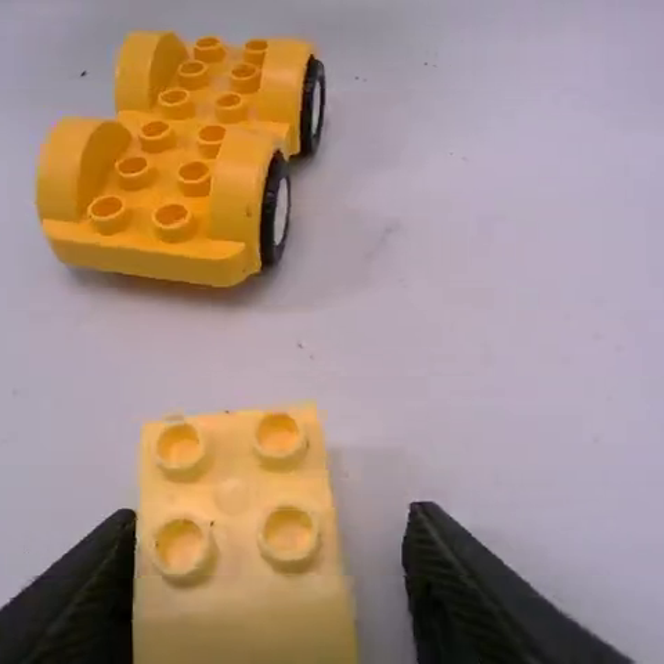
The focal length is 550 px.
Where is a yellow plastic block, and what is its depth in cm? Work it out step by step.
Location: (240, 581)
Endpoints: (137, 534), (336, 534)
Size in the image = 336 − 137 = 199 px
Actual size ≈ 3.1 cm
Depth = focal length × actual size ÷ size in the image = 550 × 3.1 ÷ 199 = 8.6 cm
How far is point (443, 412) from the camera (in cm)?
11.8
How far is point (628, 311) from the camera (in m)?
0.131
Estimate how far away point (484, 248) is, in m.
0.146
